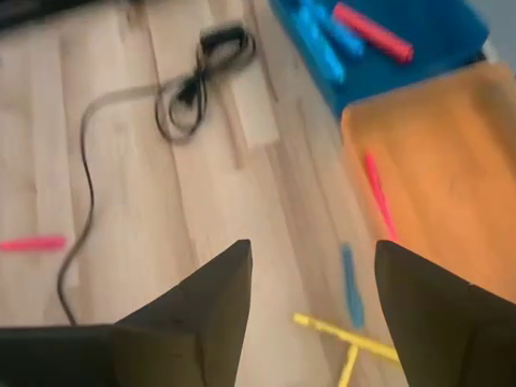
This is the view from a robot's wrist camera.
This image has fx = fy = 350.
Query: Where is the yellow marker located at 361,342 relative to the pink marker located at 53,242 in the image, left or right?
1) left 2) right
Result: 2) right
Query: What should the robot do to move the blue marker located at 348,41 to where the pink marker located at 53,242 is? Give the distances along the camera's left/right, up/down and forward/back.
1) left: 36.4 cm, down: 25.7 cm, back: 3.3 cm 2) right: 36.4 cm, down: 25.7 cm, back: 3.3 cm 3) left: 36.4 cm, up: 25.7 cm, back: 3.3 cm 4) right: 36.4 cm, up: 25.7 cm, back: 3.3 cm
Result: 1) left: 36.4 cm, down: 25.7 cm, back: 3.3 cm
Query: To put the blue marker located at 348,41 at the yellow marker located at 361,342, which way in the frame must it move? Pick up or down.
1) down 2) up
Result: 1) down
